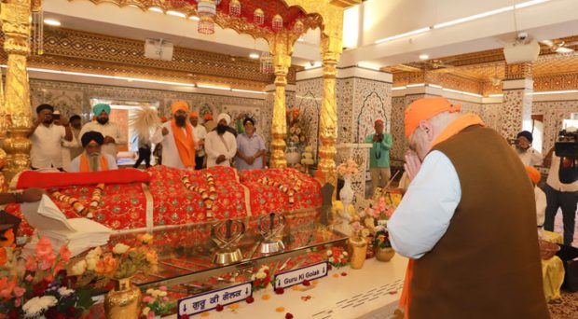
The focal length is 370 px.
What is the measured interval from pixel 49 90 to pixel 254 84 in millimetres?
5137

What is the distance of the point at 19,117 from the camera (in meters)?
2.99

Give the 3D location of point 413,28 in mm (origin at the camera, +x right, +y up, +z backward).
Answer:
(1925, 2026, -5711)

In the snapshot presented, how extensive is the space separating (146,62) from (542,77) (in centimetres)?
1103

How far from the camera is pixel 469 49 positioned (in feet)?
18.6

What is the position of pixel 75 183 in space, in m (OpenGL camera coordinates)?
(-1.68, -0.19, -2.89)

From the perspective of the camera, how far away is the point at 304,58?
7.01 meters

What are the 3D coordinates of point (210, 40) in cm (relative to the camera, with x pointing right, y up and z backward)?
(-125, 188, -584)

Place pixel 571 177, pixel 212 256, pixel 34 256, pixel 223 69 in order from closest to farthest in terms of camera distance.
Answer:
pixel 34 256, pixel 212 256, pixel 571 177, pixel 223 69

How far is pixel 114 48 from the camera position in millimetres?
8258

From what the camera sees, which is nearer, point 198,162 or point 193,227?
point 193,227

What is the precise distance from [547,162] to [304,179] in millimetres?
3462

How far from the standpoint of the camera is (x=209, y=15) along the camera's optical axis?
3396mm

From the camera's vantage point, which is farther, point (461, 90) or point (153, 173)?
point (461, 90)

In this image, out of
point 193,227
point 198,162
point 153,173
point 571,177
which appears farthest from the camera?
point 198,162

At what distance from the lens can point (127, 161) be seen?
30.7 feet

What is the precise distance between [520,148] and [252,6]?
3964 millimetres

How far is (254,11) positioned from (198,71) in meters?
5.51

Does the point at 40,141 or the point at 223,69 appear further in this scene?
the point at 223,69

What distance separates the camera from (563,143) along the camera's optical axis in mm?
4691

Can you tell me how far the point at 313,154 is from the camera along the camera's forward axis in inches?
313

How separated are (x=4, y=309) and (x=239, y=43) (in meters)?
5.57

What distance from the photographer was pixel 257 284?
2.13 meters
